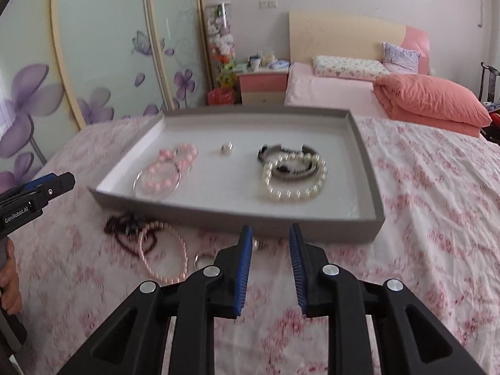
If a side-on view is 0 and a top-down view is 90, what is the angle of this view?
about 43°
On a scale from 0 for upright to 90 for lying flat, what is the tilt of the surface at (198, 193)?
about 88°
